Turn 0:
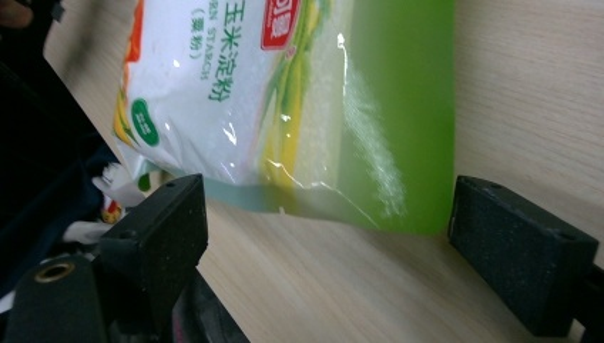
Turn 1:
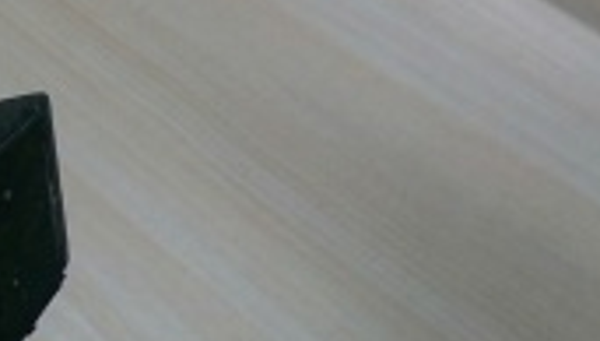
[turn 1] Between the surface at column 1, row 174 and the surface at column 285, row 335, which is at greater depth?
the surface at column 285, row 335
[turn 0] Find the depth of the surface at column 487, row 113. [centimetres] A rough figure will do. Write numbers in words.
eleven centimetres
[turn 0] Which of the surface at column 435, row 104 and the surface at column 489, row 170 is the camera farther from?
the surface at column 489, row 170
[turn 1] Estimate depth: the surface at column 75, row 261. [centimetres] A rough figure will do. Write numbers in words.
twenty-four centimetres
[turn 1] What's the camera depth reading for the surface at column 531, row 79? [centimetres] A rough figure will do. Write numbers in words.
twenty-two centimetres
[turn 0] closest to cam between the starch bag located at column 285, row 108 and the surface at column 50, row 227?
the starch bag located at column 285, row 108
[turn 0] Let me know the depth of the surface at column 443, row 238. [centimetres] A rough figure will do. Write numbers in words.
twelve centimetres
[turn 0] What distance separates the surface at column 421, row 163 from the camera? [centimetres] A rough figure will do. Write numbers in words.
eight centimetres
